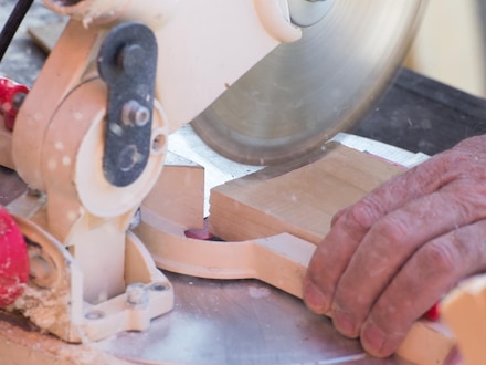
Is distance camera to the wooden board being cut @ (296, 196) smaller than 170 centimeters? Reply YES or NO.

YES.

